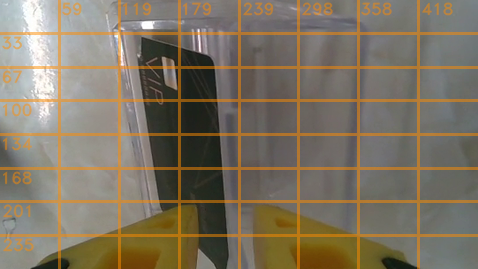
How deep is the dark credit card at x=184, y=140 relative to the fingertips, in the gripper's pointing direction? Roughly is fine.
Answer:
4cm
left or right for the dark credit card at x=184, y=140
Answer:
left
